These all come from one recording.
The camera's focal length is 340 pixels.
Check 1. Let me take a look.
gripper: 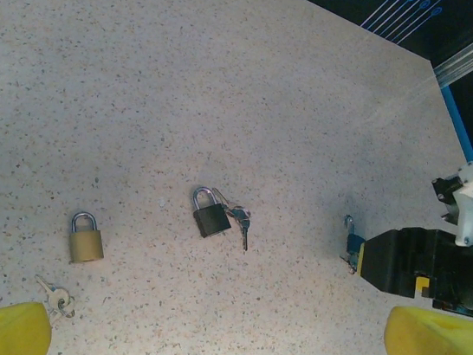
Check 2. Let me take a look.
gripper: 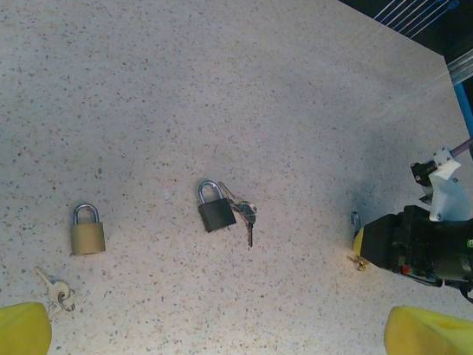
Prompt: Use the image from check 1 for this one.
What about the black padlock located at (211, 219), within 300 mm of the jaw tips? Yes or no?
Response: yes

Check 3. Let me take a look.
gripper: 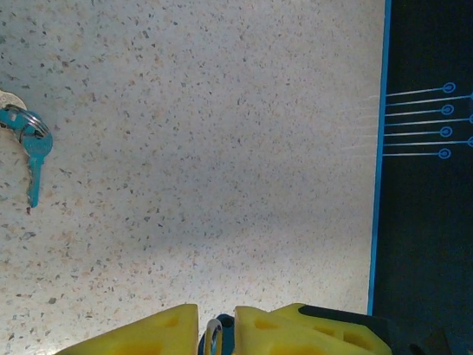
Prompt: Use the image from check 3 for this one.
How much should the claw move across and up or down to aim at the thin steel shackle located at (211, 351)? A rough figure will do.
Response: 1 mm to the left and 29 mm down to line up with the thin steel shackle located at (211, 351).

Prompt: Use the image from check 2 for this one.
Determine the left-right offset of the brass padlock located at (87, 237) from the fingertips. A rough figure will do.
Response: 102 mm to the left or so.

